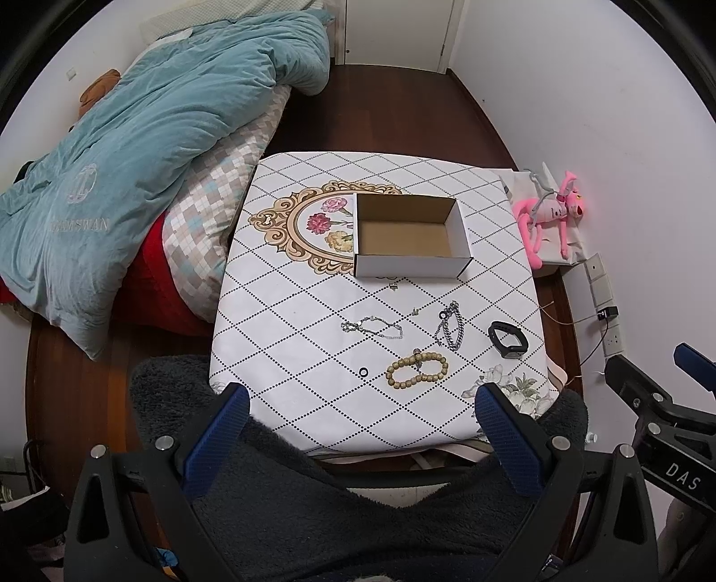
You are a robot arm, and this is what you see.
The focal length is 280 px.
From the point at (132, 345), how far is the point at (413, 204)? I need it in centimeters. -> 110.4 centimeters
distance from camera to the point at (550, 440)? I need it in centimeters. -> 6.5 centimeters
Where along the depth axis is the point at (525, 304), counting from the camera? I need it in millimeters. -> 439 millimeters
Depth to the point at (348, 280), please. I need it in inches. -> 17.2 inches
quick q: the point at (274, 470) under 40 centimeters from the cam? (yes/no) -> yes
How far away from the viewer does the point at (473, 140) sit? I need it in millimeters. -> 1272 millimeters
